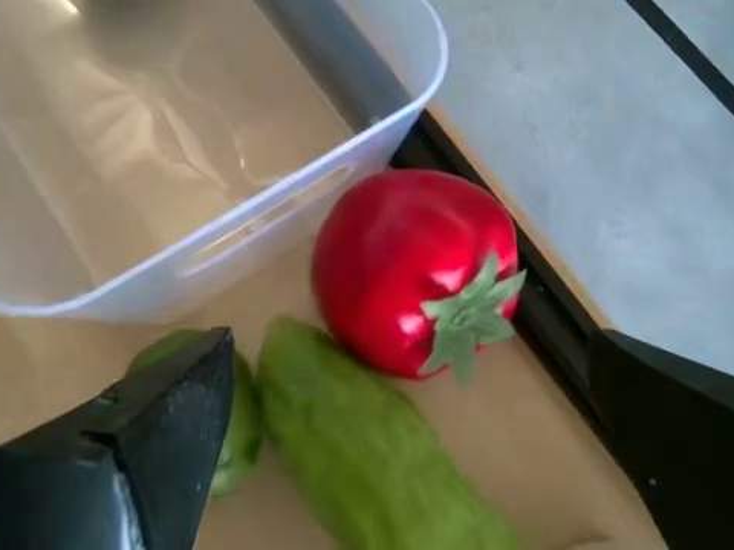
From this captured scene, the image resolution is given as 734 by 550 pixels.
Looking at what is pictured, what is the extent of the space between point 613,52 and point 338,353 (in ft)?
4.473

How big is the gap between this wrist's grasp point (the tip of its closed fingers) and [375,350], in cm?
4.5

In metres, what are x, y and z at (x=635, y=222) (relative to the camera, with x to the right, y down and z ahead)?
(0.612, -0.120, 1.124)

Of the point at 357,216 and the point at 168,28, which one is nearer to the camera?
the point at 357,216

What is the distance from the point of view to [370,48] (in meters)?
0.201

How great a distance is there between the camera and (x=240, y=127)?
0.211 metres

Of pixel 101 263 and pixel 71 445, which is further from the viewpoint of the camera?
pixel 101 263

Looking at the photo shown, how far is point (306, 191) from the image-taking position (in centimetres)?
20.8

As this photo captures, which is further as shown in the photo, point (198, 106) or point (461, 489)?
point (198, 106)

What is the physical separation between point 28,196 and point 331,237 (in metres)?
0.131

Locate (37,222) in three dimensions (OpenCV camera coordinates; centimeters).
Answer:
(-12.9, -2.1, 19.3)

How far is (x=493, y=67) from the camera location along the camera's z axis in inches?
46.18

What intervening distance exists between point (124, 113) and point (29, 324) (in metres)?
0.092

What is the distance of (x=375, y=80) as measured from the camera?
204mm

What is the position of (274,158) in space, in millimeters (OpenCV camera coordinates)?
(-39, -49, 209)

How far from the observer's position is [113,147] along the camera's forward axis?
8.00 inches

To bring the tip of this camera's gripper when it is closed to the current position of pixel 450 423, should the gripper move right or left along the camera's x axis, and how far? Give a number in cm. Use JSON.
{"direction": "right", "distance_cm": 2.2}

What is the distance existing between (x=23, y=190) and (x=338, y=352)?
5.66 inches

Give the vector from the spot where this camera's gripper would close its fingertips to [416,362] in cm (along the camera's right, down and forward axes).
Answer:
(0.4, 0.9, 4.5)

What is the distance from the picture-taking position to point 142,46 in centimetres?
21.5

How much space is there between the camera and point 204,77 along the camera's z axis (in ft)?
0.705

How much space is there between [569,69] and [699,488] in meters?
1.318

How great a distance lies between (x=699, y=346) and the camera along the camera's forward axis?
107.8 cm

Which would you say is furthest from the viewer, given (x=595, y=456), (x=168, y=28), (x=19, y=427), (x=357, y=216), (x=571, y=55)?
(x=571, y=55)

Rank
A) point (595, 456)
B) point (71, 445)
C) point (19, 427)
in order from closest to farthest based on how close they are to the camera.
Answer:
point (71, 445) < point (19, 427) < point (595, 456)

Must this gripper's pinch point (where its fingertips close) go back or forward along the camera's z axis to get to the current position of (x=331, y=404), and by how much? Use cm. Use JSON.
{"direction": "forward", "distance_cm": 4.2}

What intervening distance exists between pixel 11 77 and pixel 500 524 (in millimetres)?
252
